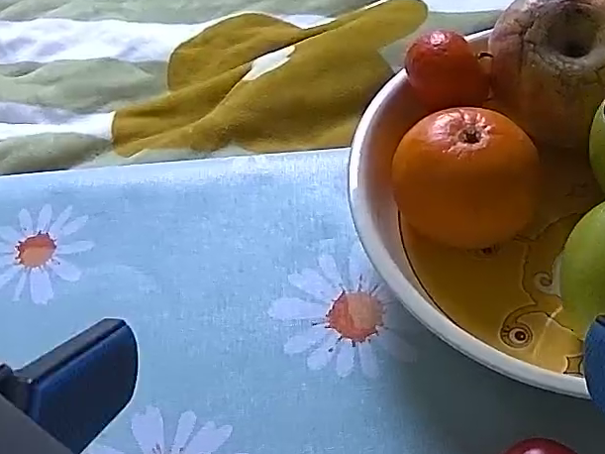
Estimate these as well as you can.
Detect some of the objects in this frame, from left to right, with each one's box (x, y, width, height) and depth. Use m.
1. orange fruit: [391, 107, 150, 143], 0.263 m
2. red cherry tomato: [405, 30, 85, 79], 0.295 m

